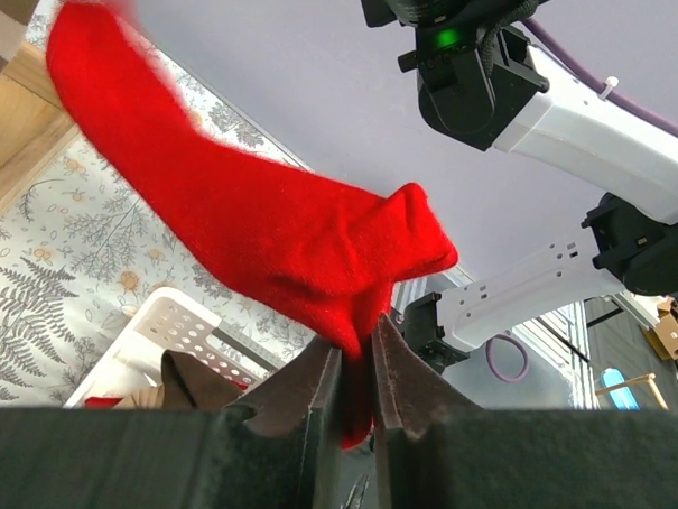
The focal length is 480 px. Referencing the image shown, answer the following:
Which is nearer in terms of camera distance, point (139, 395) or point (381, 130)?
point (139, 395)

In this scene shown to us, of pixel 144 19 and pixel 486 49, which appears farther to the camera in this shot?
pixel 144 19

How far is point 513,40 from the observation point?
303mm

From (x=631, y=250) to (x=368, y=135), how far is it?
488 millimetres

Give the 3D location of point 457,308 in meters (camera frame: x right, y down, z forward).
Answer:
(0.137, 0.062, 0.548)

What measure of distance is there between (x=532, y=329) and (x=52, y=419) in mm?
1055

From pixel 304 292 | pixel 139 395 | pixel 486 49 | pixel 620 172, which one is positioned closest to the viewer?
pixel 304 292

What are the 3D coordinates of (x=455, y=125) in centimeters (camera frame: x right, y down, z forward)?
(7.2, -8.0, 29.3)

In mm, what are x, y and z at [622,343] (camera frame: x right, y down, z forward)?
(1994, 626, 3255)

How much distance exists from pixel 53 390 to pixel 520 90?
44.3 cm

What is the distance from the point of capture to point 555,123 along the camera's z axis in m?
0.31

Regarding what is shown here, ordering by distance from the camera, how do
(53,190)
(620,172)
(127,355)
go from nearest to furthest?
(620,172), (127,355), (53,190)

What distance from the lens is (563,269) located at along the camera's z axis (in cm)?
45.5

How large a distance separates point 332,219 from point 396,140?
27.97 inches

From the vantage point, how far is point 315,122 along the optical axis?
80.3cm

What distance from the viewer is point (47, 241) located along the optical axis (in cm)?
48.7

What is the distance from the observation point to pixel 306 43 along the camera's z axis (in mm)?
723

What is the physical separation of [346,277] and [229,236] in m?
0.03

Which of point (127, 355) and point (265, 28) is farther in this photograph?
point (265, 28)

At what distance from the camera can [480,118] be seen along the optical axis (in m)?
0.29

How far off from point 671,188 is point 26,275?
21.95 inches

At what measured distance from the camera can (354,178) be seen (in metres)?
0.86

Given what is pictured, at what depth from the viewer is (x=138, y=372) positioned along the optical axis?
0.48m
